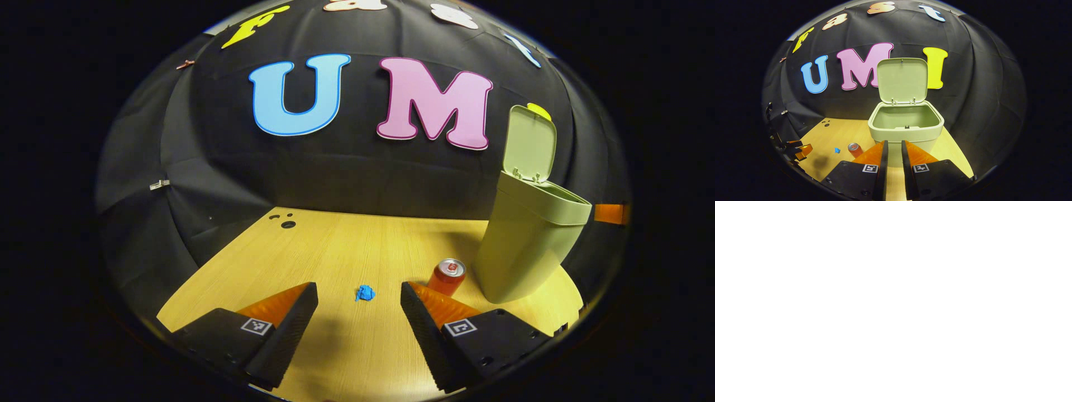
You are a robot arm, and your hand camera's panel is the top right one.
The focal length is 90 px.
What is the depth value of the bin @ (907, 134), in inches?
That's 7.8 in.

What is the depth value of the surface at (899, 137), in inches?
That's 8.0 in.

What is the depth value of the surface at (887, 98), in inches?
That's 14.8 in.

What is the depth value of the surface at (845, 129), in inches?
That's 24.7 in.

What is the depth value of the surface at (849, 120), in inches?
That's 30.1 in.

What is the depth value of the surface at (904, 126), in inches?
That's 17.8 in.

